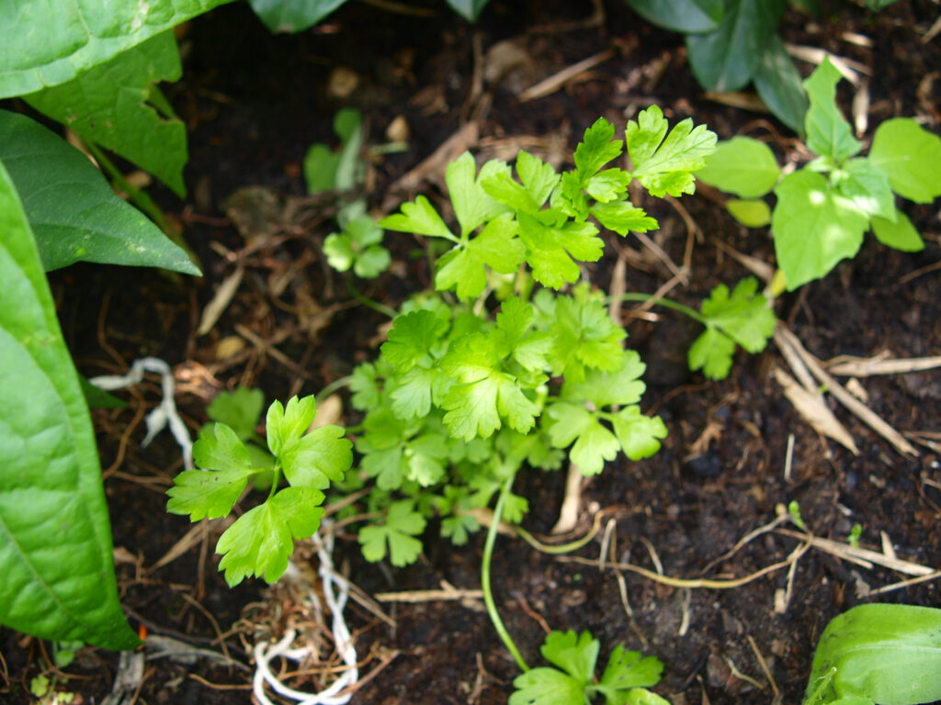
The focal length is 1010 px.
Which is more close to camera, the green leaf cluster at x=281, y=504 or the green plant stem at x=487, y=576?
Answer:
The green leaf cluster
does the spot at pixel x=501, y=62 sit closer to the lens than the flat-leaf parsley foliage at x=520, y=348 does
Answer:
Nope
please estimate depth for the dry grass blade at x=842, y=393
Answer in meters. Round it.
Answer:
About 0.37 m
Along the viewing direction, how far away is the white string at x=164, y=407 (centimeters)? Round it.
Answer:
About 37 cm
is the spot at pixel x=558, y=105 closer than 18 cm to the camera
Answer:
Nope
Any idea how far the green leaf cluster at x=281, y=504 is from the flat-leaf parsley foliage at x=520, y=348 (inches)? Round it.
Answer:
About 3 in
